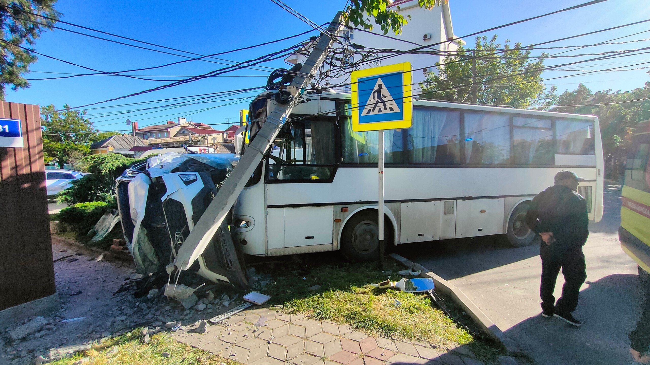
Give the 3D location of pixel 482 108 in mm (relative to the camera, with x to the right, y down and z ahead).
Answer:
(3380, -1593, 6254)

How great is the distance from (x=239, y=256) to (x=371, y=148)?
9.89ft

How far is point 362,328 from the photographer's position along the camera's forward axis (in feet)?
10.9

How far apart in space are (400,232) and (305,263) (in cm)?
192

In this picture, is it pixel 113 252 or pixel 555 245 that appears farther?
pixel 113 252

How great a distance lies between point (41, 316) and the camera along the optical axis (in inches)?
149

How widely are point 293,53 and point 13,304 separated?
18.7 ft

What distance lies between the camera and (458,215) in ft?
20.0

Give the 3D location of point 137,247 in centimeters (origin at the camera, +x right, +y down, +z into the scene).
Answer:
(-278, 97, 432)

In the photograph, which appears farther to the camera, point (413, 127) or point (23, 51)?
point (23, 51)

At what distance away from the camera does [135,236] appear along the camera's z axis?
4219 millimetres

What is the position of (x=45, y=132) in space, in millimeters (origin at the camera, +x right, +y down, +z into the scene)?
(-29328, -5205, 30469)

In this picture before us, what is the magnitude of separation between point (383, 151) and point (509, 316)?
286cm

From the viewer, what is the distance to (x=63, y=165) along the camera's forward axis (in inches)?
1331

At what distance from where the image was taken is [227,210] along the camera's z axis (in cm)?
396

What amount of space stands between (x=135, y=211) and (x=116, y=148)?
48996 millimetres

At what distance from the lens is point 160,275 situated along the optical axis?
450 centimetres

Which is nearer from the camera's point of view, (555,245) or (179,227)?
(555,245)

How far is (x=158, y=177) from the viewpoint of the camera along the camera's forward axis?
4449 millimetres

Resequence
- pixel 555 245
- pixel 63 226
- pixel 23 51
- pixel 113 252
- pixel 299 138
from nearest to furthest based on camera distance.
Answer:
pixel 555 245, pixel 299 138, pixel 113 252, pixel 63 226, pixel 23 51

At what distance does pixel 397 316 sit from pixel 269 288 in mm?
1912

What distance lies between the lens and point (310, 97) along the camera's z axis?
5.07 meters

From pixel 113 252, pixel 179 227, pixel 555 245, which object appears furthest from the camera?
pixel 113 252
